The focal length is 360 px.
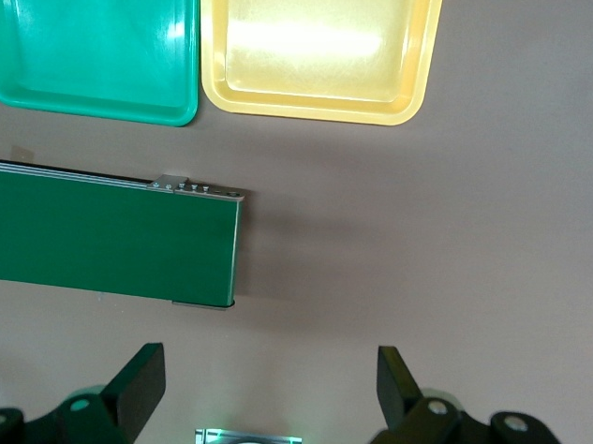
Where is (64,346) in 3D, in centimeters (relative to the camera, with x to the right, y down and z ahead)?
(-38.7, 20.7, 60.0)

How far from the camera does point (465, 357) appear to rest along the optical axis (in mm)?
598

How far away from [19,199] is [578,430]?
3.167ft

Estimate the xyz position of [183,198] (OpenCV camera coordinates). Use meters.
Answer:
(-0.136, -0.029, 0.435)

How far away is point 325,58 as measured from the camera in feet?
1.45

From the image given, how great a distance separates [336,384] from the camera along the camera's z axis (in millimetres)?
622

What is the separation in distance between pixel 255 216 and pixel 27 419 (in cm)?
58.3

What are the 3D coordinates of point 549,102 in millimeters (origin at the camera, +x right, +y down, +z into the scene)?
(323, -153, 457)

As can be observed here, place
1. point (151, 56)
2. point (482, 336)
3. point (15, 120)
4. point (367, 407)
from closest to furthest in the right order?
point (151, 56)
point (15, 120)
point (482, 336)
point (367, 407)

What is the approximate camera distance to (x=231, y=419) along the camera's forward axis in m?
0.65

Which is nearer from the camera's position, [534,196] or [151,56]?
[151,56]

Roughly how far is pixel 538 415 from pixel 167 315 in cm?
67.3

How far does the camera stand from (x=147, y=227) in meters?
0.45

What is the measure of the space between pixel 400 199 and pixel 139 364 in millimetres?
434

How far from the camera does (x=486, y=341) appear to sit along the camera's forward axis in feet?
1.93

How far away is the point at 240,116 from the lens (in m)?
0.47

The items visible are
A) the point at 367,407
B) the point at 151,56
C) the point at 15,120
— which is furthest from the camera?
the point at 367,407

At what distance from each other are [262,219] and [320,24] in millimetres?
259

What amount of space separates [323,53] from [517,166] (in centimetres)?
30.0

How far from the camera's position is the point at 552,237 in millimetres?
522

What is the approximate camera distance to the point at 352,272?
1.787 ft

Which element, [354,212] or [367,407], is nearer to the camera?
[354,212]

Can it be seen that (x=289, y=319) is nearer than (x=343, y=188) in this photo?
No
